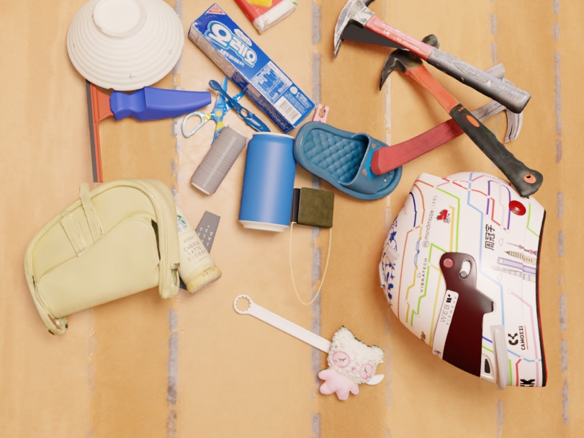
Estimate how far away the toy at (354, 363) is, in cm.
103.3
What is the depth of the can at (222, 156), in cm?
101.8
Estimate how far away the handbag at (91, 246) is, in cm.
93.6
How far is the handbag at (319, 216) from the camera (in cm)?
103.5
